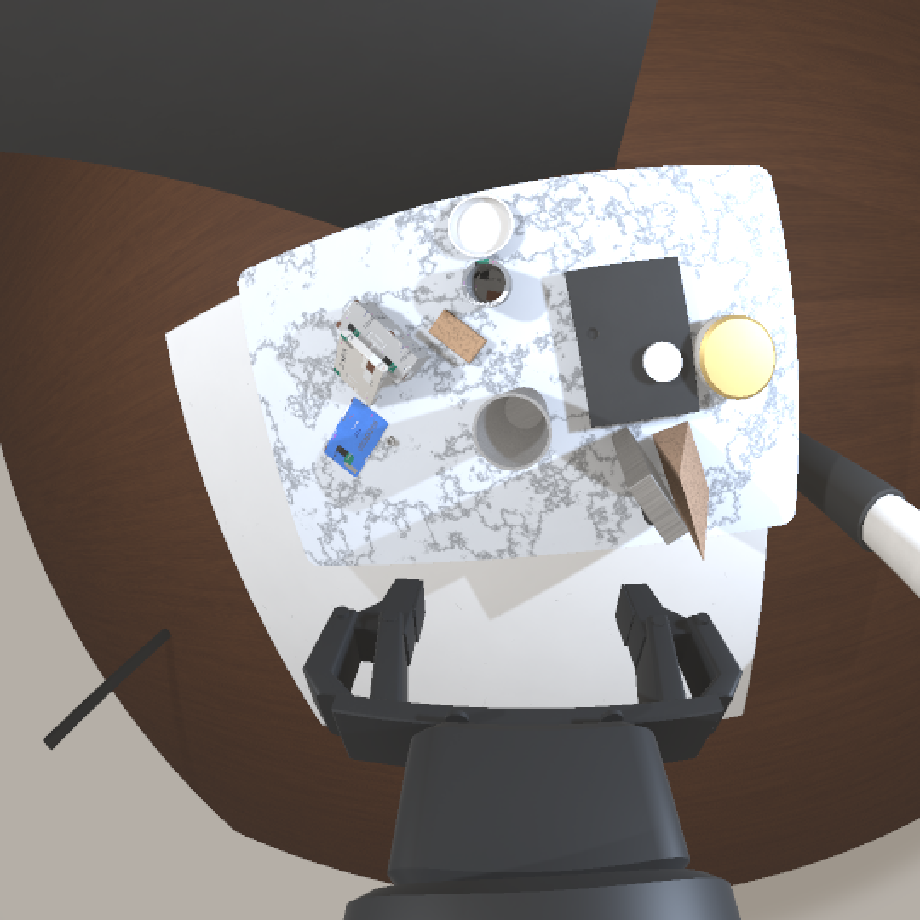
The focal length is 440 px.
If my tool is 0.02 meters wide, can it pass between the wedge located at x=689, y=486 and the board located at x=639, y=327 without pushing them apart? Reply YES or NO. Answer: NO
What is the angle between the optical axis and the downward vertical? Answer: 23 degrees
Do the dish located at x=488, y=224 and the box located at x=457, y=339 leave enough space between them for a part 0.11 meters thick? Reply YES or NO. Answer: NO
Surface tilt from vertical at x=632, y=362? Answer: 89 degrees
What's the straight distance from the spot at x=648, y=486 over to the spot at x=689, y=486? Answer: 0.07 meters
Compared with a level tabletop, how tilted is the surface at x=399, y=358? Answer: 1 degree
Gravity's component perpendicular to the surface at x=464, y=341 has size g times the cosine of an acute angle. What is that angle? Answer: 1 degree
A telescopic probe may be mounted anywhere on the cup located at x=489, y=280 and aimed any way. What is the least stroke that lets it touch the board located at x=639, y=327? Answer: 0.05 meters
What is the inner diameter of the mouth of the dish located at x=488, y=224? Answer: 0.06 meters
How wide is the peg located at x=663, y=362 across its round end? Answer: 0.04 meters
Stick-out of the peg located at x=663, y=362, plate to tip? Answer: 0.01 meters
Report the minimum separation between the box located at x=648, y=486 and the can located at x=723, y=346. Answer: 0.09 meters
